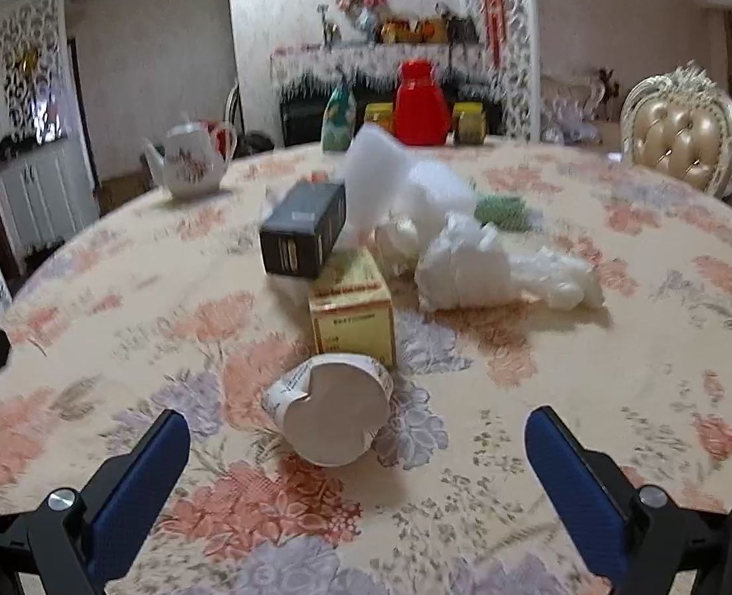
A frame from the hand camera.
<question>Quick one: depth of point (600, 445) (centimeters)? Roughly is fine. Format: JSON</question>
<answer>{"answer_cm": 19}</answer>
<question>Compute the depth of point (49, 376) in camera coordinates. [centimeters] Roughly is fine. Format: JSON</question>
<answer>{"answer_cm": 27}</answer>
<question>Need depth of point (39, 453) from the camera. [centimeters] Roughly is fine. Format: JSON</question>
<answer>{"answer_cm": 20}</answer>
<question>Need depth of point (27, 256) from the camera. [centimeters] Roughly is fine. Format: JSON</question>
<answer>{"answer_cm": 269}</answer>
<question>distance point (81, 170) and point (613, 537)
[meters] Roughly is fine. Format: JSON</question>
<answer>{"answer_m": 3.92}</answer>
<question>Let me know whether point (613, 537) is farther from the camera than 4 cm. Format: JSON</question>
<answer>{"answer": true}</answer>
